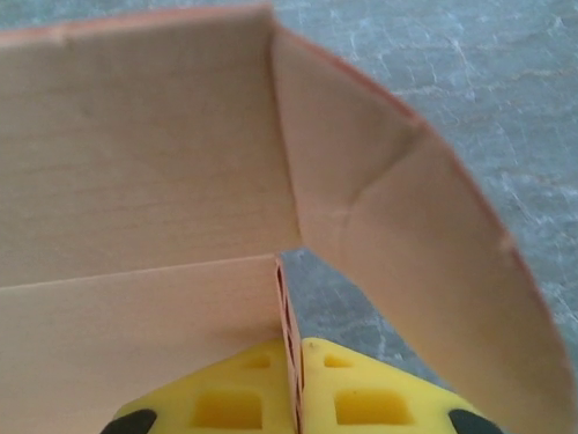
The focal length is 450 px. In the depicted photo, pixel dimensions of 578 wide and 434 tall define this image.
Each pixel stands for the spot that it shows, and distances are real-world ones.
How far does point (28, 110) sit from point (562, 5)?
1.135ft

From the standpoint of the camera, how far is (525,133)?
24.4 cm

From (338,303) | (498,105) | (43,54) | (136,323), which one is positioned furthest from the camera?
(498,105)

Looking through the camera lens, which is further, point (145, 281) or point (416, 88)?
point (416, 88)

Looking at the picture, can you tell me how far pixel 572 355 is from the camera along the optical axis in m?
0.188

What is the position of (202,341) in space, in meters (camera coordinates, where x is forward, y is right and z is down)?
(0.097, -0.018, 0.026)

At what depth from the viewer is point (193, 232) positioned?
6.5 centimetres

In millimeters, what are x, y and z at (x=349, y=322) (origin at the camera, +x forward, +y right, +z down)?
(210, 28, 48)

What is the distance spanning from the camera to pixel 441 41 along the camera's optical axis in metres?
0.290

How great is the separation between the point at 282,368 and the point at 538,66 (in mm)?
269

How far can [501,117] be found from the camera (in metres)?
0.252

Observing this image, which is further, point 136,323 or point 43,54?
point 136,323

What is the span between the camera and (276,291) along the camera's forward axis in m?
0.081

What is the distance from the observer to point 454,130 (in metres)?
0.253

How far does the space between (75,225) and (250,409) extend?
3.9 cm

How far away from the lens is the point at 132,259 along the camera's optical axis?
2.78 inches

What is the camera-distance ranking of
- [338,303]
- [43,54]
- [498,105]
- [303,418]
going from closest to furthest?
[43,54]
[303,418]
[338,303]
[498,105]

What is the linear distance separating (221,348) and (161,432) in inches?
1.56

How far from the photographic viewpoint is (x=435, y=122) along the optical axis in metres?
0.258

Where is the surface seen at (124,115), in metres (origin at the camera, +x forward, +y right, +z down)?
(0.048, -0.018, -0.011)

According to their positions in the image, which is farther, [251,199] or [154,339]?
[154,339]

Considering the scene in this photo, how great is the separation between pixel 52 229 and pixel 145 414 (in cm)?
2.9

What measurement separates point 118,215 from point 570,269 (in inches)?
8.30
